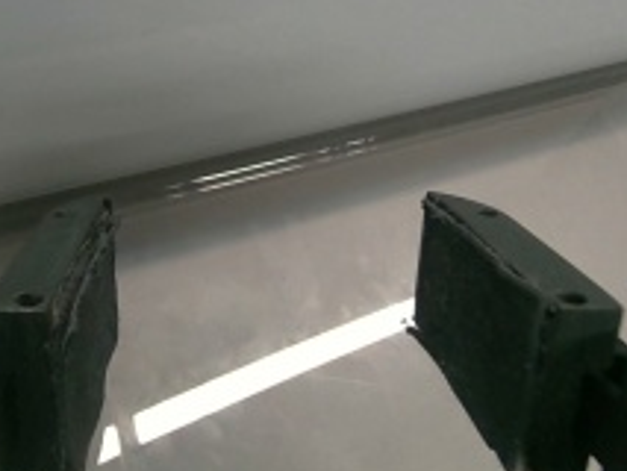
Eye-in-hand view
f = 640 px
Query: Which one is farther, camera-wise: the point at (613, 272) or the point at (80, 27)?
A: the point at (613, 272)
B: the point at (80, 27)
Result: A
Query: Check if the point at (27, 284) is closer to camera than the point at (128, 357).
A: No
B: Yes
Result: B
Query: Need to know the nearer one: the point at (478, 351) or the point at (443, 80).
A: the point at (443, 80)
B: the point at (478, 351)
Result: B
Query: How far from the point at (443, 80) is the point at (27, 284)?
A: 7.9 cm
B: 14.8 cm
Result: B
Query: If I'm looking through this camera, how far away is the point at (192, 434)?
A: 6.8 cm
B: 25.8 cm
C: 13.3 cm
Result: C
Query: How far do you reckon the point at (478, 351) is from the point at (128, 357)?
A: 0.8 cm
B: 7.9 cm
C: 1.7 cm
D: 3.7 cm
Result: B
